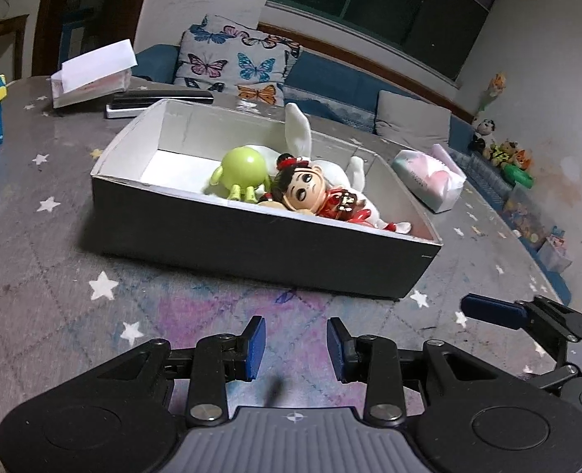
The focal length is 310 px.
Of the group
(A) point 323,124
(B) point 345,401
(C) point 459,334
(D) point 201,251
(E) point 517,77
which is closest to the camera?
(B) point 345,401

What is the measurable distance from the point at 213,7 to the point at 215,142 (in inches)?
72.81

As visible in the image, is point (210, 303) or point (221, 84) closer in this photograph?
point (210, 303)

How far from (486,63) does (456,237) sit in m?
2.903

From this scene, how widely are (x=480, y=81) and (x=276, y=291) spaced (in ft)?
10.277

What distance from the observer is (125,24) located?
1.494 meters

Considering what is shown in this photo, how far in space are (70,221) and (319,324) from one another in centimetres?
23.9

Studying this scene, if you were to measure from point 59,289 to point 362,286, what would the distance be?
25.0cm

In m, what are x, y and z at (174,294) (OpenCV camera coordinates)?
(-0.086, 0.043, 0.214)

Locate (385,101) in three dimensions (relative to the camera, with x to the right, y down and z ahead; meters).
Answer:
(0.639, -0.929, 1.894)

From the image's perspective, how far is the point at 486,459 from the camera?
38mm

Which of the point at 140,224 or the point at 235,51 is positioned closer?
the point at 140,224

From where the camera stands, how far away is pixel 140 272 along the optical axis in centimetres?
21.7

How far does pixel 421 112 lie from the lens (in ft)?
6.186

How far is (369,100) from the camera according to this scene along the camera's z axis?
1.953m

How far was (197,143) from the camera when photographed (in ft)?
1.159

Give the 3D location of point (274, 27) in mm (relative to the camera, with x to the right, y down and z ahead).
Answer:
(-127, -1528, 1867)

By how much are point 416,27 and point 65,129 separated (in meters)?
3.056

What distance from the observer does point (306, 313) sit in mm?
243

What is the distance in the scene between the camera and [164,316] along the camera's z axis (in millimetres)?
198

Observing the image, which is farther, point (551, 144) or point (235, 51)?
point (551, 144)

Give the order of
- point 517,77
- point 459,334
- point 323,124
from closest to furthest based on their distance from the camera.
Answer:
point 459,334
point 323,124
point 517,77

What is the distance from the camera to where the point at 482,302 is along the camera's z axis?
20.2 cm
